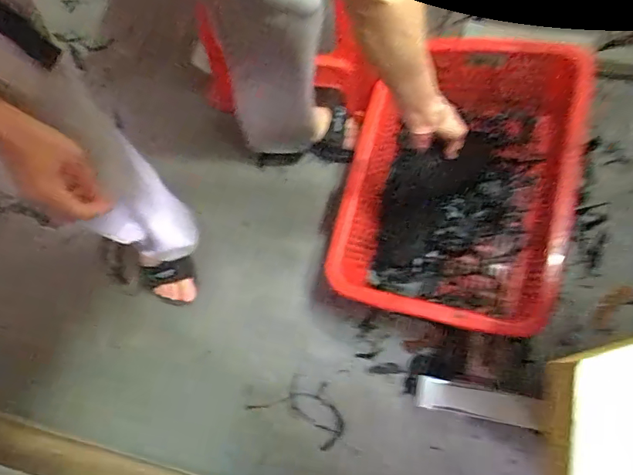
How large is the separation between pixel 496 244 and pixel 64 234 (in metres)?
0.899

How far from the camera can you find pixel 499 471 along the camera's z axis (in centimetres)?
94.5

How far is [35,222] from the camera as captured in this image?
1.054 metres

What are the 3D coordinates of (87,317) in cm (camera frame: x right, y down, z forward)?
(-47.0, 16.5, 100.5)

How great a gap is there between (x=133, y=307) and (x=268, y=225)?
326 mm

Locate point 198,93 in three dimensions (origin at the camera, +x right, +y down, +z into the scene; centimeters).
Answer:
(-26.6, -32.5, 110.7)

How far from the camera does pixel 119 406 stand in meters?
0.942

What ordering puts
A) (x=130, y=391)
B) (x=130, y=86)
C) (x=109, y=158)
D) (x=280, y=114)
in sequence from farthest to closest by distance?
(x=130, y=86)
(x=130, y=391)
(x=280, y=114)
(x=109, y=158)

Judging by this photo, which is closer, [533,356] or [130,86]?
[533,356]

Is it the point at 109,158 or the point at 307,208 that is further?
the point at 307,208

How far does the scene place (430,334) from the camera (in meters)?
0.922

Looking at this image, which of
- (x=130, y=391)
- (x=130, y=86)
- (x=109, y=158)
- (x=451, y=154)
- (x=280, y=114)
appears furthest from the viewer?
(x=130, y=86)

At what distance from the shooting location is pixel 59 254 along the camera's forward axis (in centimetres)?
104.8

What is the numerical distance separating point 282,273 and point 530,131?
585 millimetres

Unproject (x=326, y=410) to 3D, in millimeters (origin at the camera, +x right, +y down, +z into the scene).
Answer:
(18, 329, 929)

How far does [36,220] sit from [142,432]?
0.508m

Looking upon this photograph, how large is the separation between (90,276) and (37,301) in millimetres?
116

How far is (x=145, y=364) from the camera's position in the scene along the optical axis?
977 mm

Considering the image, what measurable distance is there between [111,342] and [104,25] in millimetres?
761

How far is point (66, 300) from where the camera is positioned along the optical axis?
3.338ft

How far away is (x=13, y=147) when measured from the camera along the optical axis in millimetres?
457

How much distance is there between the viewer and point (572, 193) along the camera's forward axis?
80.8 cm

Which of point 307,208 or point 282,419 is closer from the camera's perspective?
point 282,419
